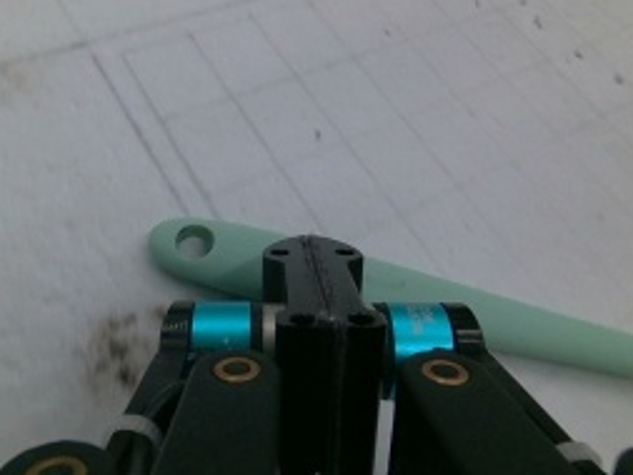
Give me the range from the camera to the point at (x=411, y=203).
Around 13.5 cm.

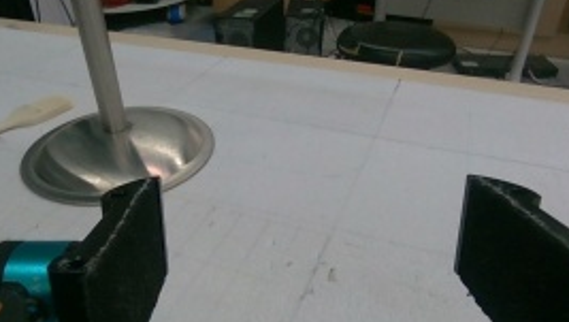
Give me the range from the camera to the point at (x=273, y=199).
Around 31.1 cm.

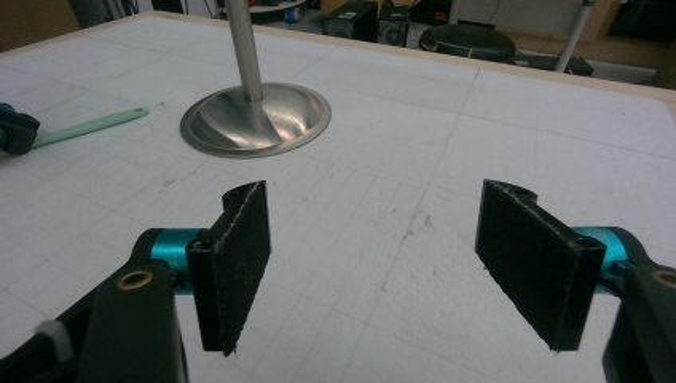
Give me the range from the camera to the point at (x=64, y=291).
Around 19.9 cm.

